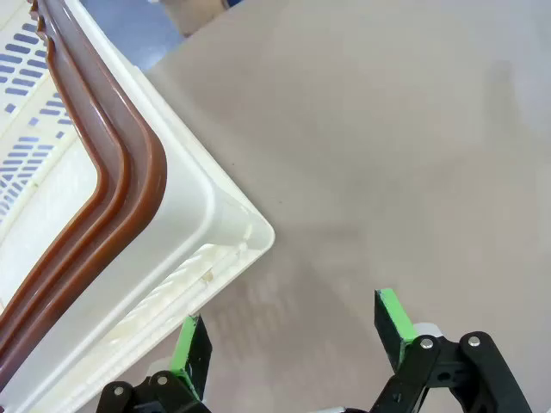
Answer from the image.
Can you see whether the Shopping basket seen at 199,216 or pixel 164,352 is farther from the camera?
pixel 164,352
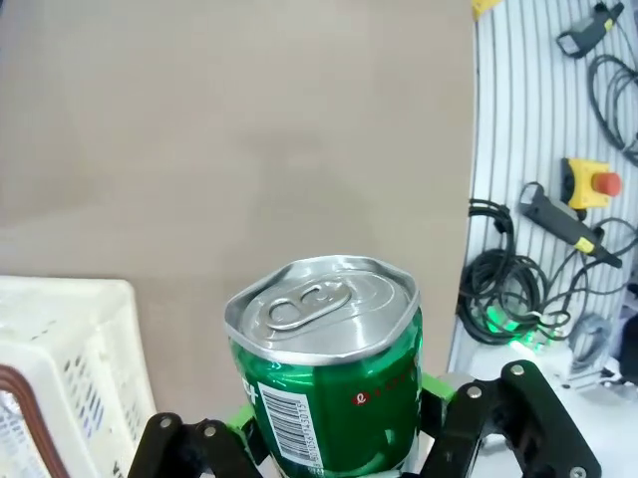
Can you see whether pixel 508,417 or pixel 159,129 is farther from the camera?
pixel 159,129
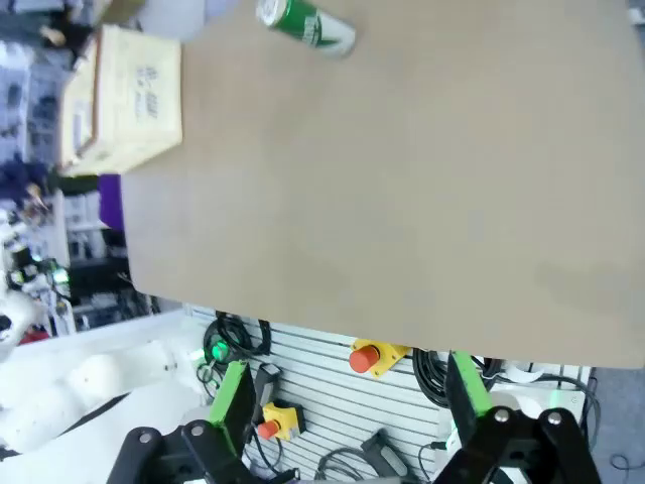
Can you see whether the red stop button seen at 365,357 or the green can seen at 304,24 is farther from the camera?
red stop button
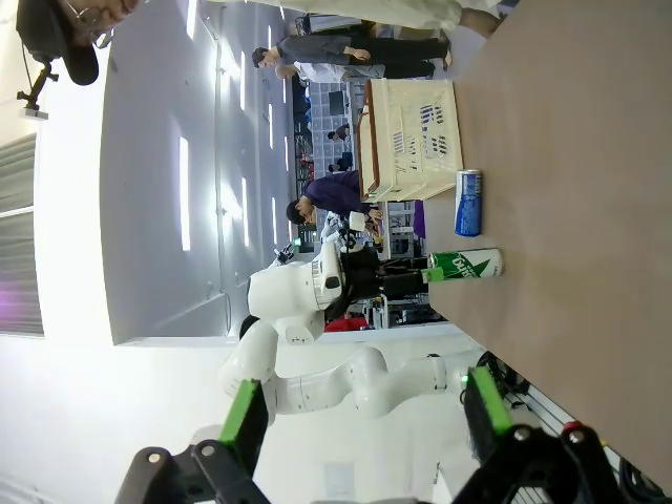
Can you see whether the blue can seen at 469,203 or pixel 198,34 is farther from the camera?
pixel 198,34
